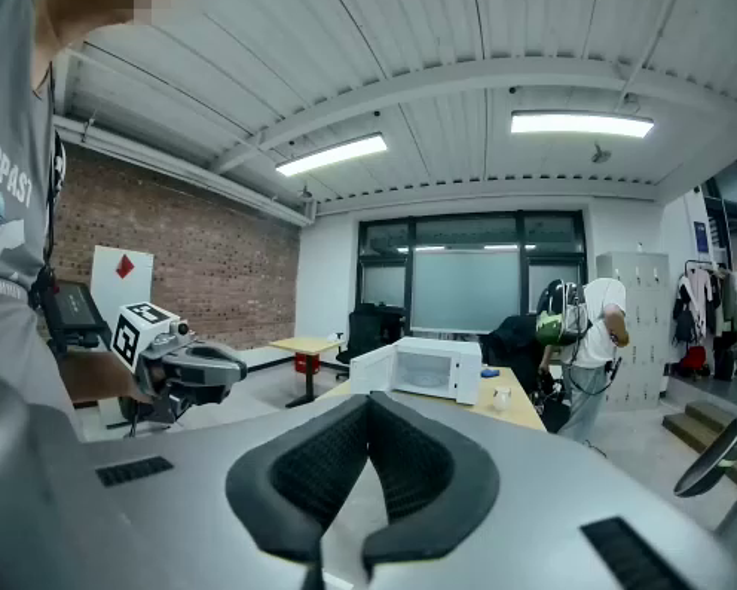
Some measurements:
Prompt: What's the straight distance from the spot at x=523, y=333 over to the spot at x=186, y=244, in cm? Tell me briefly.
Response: The real-world distance between the spot at x=523, y=333 and the spot at x=186, y=244 is approximately 374.3 cm.

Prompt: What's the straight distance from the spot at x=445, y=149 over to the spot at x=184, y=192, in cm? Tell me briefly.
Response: The real-world distance between the spot at x=445, y=149 and the spot at x=184, y=192 is approximately 318.6 cm.

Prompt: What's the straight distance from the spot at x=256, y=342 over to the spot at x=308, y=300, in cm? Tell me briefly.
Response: The real-world distance between the spot at x=256, y=342 and the spot at x=308, y=300 is approximately 117.8 cm.

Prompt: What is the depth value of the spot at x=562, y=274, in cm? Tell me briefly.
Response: From where the picture was taken, the spot at x=562, y=274 is about 264.7 cm away.

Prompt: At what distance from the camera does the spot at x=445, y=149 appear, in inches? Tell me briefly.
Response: The range from the camera to the spot at x=445, y=149 is 86.0 in.

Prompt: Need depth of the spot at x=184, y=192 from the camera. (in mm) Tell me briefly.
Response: The distance between the lens and the spot at x=184, y=192 is 2172 mm.

